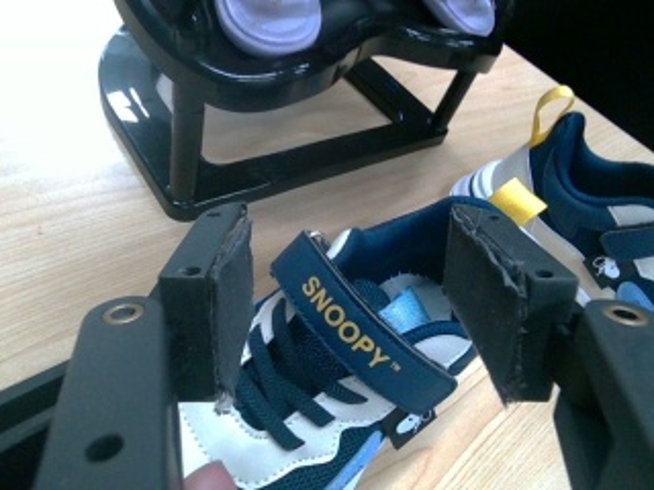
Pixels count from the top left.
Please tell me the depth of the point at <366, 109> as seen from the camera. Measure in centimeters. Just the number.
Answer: 41.4
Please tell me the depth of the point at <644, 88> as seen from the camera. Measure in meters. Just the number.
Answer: 0.679
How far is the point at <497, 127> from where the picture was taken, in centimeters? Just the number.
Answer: 46.6
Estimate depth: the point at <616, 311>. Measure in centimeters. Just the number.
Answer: 7.3
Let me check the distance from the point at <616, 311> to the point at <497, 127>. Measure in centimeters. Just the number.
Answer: 43.6
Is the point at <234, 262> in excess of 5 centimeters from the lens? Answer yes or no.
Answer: yes
